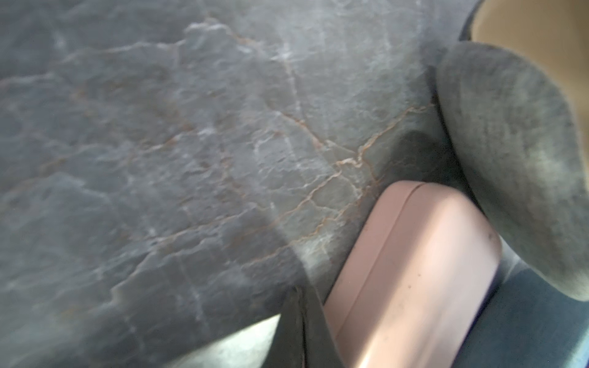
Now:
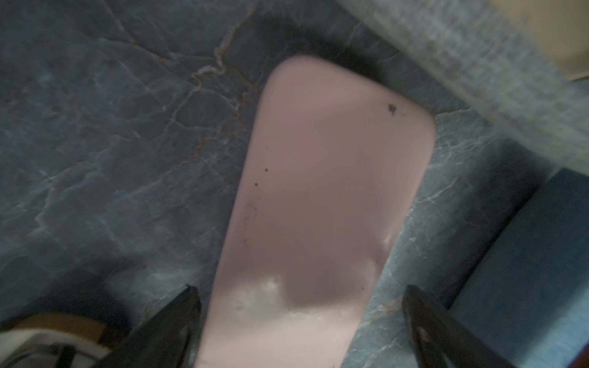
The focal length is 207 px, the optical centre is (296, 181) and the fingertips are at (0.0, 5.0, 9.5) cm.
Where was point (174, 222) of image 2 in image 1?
[272, 298]
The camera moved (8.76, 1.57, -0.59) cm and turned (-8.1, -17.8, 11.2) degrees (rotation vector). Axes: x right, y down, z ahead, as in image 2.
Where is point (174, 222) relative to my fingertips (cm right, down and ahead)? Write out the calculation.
Match in image 1: (272, 298)
Lens distortion: small
With the camera's turn undone = (272, 298) rotated by (8.1, 17.8, -11.2) degrees = (356, 261)
Shift in x = 356 - 174 = 182 px
Pixels from centre = 356 - 296 = 60 px
Depth = (focal length * move right - pixels from centre * move ahead) / shift = (207 * 8.76 - 60 * (-0.59)) / 182 = (1813.32 - (-35.4)) / 182 = 1848.72 / 182 = 10.2 cm
Right of the camera = (x - centre x) * depth / focal length = (174 - 296) * 10.2 / 207 = -6.0 cm
Down from the camera = (y - centre y) * depth / focal length = (222 - 181) * 10.2 / 207 = 2.0 cm
From the fingertips = (right, down, depth) - fingertips = (-6.0, 2.0, 10.2) - (0.0, 5.0, 9.5) = (-6.0, -3.0, 0.7) cm
If I closed now, would that point be between the fingertips? no
